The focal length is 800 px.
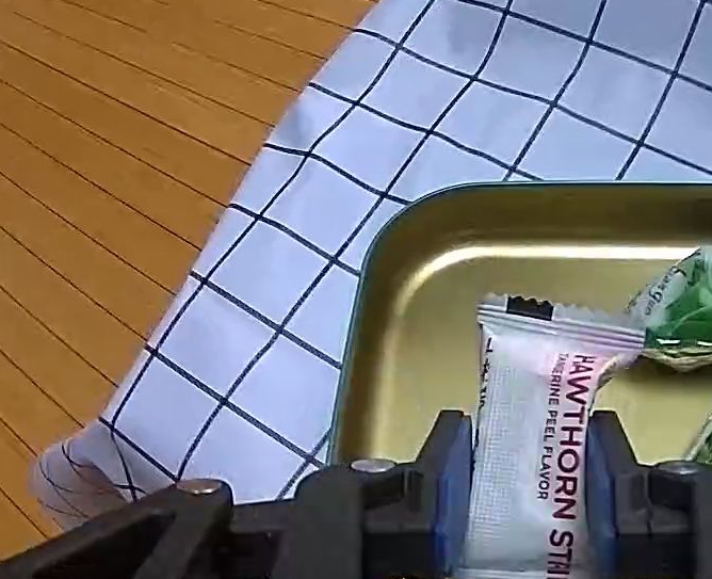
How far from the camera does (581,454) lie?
131 mm

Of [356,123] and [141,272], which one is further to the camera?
[141,272]

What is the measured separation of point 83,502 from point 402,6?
290mm

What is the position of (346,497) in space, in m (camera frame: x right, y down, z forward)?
(-0.002, 0.025, 0.095)

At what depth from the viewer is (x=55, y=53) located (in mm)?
953

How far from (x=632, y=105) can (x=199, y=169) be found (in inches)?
21.49

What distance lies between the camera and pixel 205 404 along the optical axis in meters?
0.298

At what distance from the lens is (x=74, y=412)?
0.684 metres

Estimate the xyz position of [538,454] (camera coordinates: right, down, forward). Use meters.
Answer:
(0.031, 0.029, 0.134)

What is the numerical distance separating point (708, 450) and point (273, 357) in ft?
0.524

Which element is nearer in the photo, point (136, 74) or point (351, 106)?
point (351, 106)

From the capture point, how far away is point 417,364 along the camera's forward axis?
0.284 metres

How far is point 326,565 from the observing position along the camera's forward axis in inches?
3.14

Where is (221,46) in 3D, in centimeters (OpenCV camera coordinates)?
(-16.2, -27.2, 87.4)

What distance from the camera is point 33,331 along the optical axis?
2.425ft

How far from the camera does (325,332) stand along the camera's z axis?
301mm

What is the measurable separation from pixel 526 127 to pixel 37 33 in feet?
2.905

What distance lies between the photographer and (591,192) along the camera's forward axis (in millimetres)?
271

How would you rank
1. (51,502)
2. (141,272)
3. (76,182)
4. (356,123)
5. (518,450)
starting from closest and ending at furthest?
1. (518,450)
2. (356,123)
3. (51,502)
4. (141,272)
5. (76,182)

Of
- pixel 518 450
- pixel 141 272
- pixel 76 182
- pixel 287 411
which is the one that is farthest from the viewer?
pixel 76 182

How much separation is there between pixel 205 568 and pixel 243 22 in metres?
0.875

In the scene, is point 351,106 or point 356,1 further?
point 356,1

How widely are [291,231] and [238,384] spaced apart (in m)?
0.068
